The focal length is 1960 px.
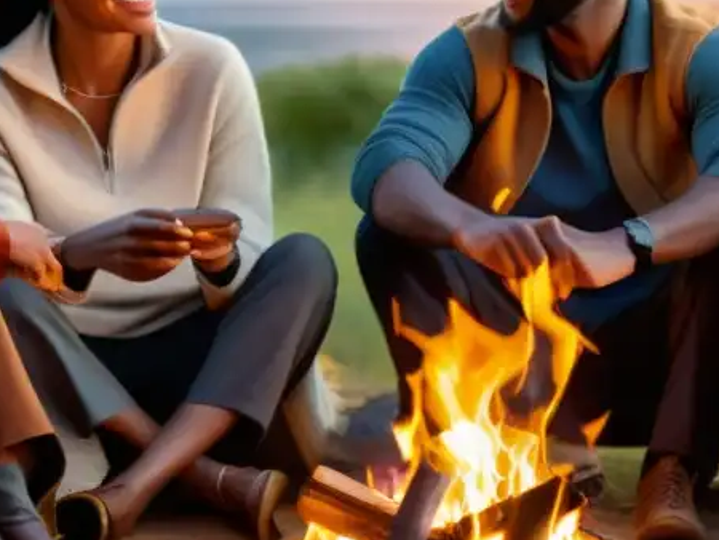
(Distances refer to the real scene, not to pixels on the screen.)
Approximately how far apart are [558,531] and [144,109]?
5.46ft

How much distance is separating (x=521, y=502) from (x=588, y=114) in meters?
1.46

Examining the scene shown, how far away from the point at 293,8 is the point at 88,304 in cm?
899

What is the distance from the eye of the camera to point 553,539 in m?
3.59

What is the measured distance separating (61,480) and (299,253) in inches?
30.2

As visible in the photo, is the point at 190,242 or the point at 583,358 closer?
the point at 190,242

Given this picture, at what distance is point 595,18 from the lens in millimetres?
4601

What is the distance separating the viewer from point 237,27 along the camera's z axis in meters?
13.4

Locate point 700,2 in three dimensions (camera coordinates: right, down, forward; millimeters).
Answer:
(843, -660, 4809)

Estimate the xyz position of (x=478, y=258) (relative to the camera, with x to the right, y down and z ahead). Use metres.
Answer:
(0.26, -0.03, 4.28)

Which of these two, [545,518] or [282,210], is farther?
[282,210]

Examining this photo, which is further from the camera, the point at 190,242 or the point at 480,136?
the point at 480,136

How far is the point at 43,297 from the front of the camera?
4.49m

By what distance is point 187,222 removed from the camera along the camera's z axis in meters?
4.11

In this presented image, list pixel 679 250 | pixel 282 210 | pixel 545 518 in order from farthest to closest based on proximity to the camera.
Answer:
pixel 282 210
pixel 679 250
pixel 545 518

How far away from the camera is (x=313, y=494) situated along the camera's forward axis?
3.65 meters

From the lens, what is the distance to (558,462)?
4882mm

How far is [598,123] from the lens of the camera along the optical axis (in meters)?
4.67

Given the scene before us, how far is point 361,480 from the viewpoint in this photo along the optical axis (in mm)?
4852

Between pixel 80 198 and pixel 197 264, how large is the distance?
0.35 meters

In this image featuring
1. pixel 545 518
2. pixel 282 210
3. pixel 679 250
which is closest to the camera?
pixel 545 518

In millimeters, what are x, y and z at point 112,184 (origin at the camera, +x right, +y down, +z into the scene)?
(-592, -205, 4690)

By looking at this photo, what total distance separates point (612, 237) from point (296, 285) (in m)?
0.76
